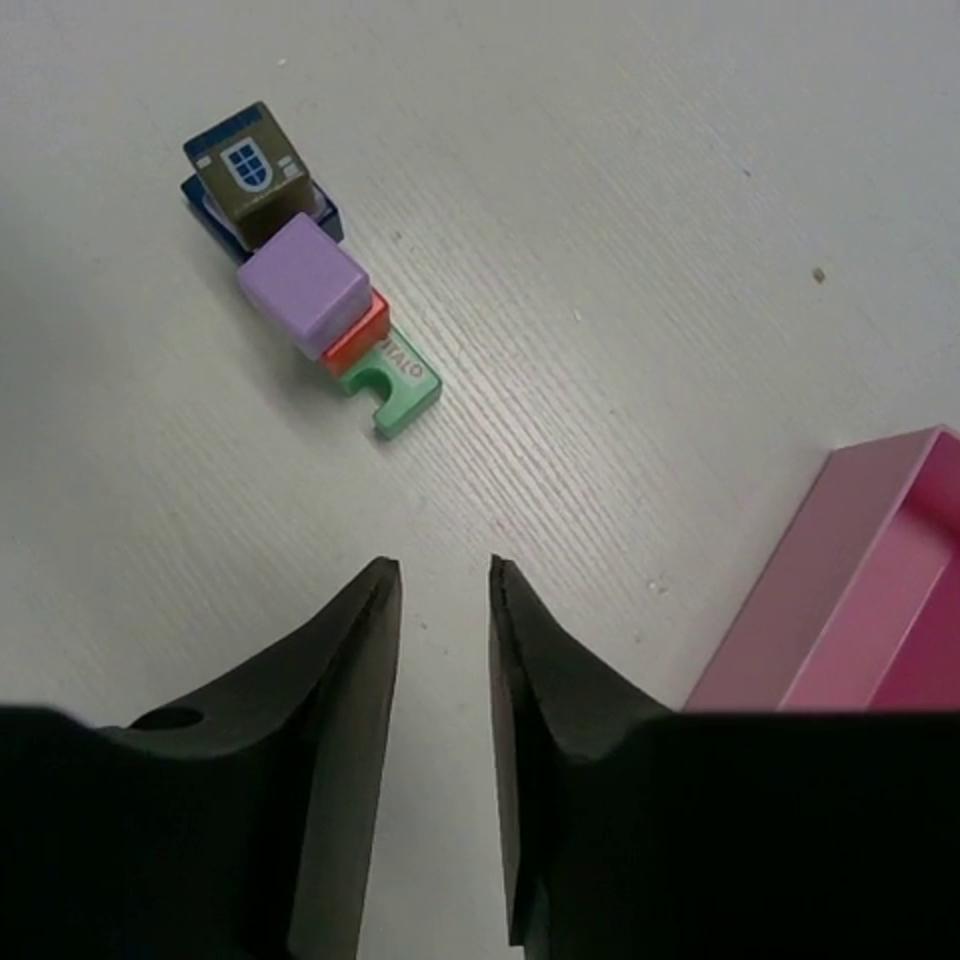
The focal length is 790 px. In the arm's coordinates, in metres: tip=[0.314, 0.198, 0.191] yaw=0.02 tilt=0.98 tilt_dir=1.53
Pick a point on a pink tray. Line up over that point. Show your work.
Pink tray: at (923, 575)
Where the gripper would land: (423, 570)
Error right in the image ≈ 0.219 m
Error up in the image ≈ 0.000 m
Image right, in the arm's axes = (cos(yaw), sin(yaw)) = (cos(0.02), sin(0.02)) = (1.000, 0.020)
Image up, in the arm's axes = (-sin(yaw), cos(yaw)) = (-0.020, 1.000)
Move = error right × image right + error up × image up = 0.219 × (1.000, 0.020) + 0.000 × (-0.020, 1.000) = (0.219, 0.004) m
Target = tip + move = (0.314, 0.198) + (0.219, 0.004) = (0.533, 0.202) m
Distance to move = √(0.219² + 0.004²) = 0.219 m
Lined up before the move (within 0.02 m)? 0.219 ≥ 0.02, so no
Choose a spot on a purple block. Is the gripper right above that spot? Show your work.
Purple block: at (301, 281)
Where the gripper would land: (423, 570)
Error right in the image ≈ -0.040 m
Error up in the image ≈ 0.089 m
Image right, in the arm's axes = (cos(yaw), sin(yaw)) = (cos(0.02), sin(0.02)) = (1.000, 0.020)
Image up, in the arm's axes = (-sin(yaw), cos(yaw)) = (-0.020, 1.000)
Move = error right × image right + error up × image up = -0.040 × (1.000, 0.020) + 0.089 × (-0.020, 1.000) = (-0.042, 0.088) m
Target = tip + move = (0.314, 0.198) + (-0.042, 0.088) = (0.272, 0.286) m
Distance to move = √((-0.042)² + 0.088²) = 0.098 m
Lined up (within 0.02 m)? 0.098 ≥ 0.02, so no
